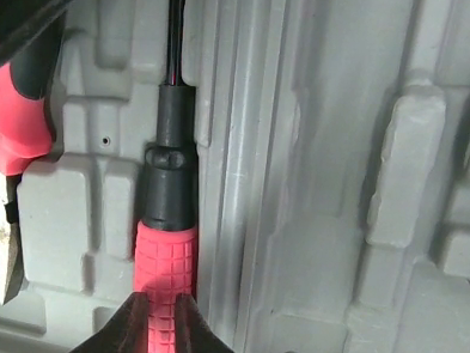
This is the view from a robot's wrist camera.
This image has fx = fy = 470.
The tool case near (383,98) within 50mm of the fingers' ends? nope
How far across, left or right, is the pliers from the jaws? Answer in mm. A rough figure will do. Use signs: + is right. -48
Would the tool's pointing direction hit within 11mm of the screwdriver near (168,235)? nope
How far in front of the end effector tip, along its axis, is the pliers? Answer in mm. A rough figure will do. 40
